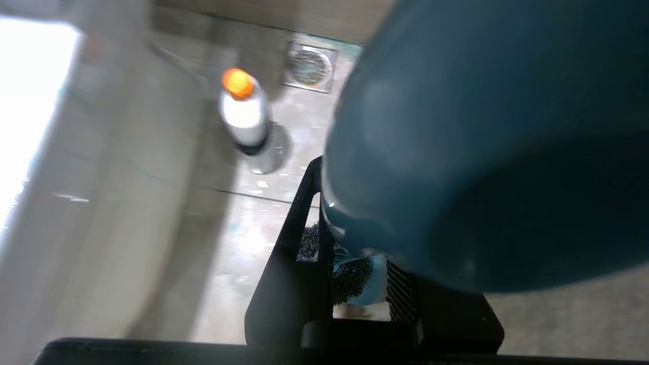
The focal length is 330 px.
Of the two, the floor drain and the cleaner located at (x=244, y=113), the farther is the floor drain.
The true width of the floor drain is 96 millimetres.
